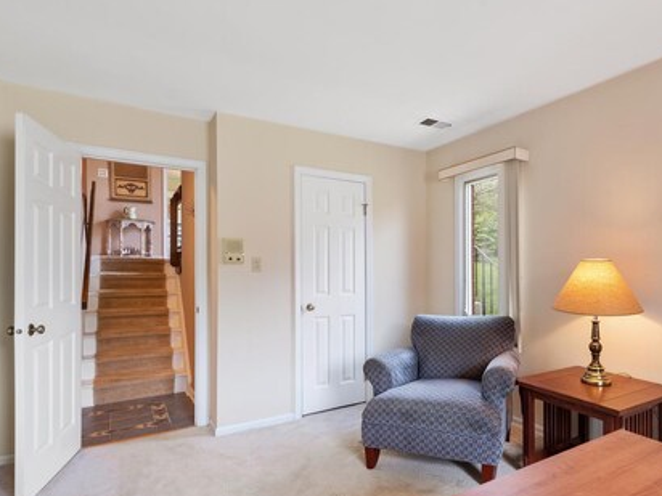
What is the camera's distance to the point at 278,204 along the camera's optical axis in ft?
11.0

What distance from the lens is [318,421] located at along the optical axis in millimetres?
3215

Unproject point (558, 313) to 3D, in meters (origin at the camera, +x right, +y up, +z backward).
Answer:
(1.51, -0.43, -2.54)

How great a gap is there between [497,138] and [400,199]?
103 cm

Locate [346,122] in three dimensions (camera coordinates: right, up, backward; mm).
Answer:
(153, 953, -3303)

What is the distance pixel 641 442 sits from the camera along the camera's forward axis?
101cm

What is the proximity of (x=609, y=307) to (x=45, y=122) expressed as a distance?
3.49 meters

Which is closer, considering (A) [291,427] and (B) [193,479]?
(B) [193,479]

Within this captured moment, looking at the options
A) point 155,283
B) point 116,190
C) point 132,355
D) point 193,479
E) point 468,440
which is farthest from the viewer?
point 116,190

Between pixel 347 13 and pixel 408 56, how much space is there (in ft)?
1.51

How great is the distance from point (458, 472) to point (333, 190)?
7.58 ft

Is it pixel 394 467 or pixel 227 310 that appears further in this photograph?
pixel 227 310

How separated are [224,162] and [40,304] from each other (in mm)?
1378

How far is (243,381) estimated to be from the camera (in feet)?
10.3

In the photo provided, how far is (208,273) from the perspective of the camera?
3310mm

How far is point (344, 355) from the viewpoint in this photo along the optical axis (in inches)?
139

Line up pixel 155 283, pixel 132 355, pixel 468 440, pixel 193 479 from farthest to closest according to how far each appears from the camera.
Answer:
pixel 155 283, pixel 132 355, pixel 193 479, pixel 468 440

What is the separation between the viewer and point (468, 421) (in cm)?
208

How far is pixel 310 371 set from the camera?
3.39 m

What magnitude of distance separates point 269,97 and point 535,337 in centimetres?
241

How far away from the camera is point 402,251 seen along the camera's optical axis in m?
3.80

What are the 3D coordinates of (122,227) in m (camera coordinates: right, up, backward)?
(-3.29, 0.31, -7.59)

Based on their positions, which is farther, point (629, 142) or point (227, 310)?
point (227, 310)
